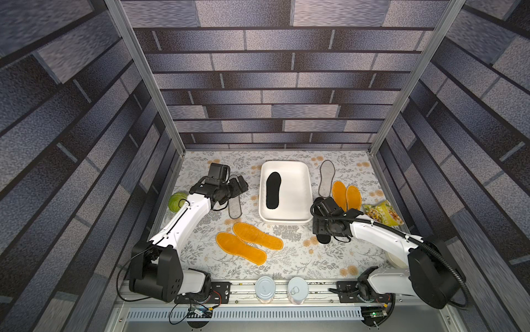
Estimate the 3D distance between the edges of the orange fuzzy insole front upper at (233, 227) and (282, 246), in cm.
23.8
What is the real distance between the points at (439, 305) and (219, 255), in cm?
71.5
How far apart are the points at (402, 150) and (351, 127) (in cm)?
28.6
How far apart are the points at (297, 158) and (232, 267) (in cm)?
68.2
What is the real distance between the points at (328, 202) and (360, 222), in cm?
13.4
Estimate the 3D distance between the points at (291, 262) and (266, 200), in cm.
30.5
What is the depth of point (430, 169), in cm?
83.1
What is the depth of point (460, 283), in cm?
38.0
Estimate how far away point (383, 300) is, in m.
0.718
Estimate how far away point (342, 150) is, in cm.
124.3
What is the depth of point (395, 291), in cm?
56.0
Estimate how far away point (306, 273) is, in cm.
80.2
